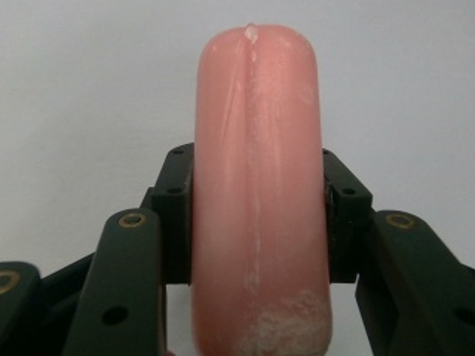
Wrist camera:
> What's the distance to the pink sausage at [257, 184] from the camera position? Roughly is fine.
Roughly 0.08 m.
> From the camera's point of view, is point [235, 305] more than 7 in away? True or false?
False.
